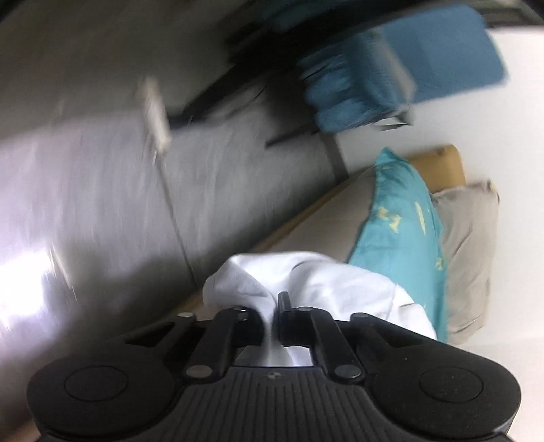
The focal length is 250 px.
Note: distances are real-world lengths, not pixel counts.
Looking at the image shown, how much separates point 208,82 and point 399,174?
1.834 ft

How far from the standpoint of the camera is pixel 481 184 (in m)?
0.748

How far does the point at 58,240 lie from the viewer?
30.0cm

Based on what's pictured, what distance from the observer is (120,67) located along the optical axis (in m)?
0.391

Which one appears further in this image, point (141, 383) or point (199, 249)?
point (199, 249)

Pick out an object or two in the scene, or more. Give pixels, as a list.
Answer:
- white shirt (306, 282)

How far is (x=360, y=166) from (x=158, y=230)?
0.861 m

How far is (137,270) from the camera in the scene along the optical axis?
414 mm

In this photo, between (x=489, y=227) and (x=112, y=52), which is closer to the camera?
(x=112, y=52)

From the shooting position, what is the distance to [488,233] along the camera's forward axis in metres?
0.710

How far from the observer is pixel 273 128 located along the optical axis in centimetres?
79.8

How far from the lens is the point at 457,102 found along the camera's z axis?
70.5cm

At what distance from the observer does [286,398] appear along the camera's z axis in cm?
5.0

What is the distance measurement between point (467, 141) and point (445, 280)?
0.559m

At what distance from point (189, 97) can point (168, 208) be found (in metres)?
0.297

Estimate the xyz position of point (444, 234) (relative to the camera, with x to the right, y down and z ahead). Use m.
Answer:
(0.581, 0.001, 0.737)

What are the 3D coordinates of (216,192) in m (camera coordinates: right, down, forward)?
(-0.141, -0.098, 0.588)

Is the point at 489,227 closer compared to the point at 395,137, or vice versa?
the point at 489,227
